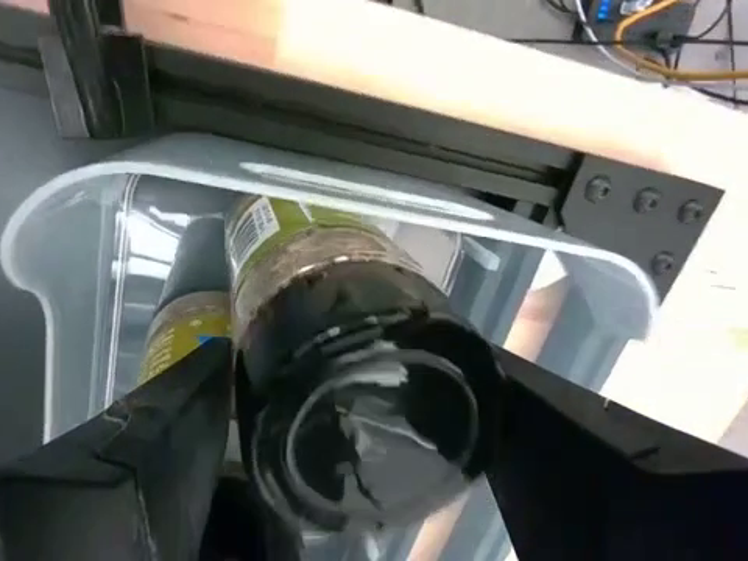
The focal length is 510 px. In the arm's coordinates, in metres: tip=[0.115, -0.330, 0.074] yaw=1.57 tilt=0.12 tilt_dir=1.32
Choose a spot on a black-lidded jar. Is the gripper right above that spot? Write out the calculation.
Black-lidded jar: at (368, 376)
Where the gripper would land: (357, 361)
Gap right in the image: about -0.004 m
Gap up in the image: about 0.015 m, ignoring height (the point only appears below the landing spot because of the viewpoint)
Image right, in the arm's axes = (cos(yaw), sin(yaw)) = (cos(1.57), sin(1.57)) = (0.001, 1.000)
Image up, in the arm's axes = (-sin(yaw), cos(yaw)) = (-1.000, 0.001)
Move = gap right * image right + gap up * image up = -0.004 * (0.001, 1.000) + 0.015 * (-1.000, 0.001) = (-0.015, -0.004) m
New position = tip + move = (0.115, -0.330) + (-0.015, -0.004) = (0.100, -0.334) m
Length of the move = sqrt((-0.015)^2 + (-0.004)^2) = 0.016 m
Lined up (within 0.02 m)? 0.016 < 0.02, so yes
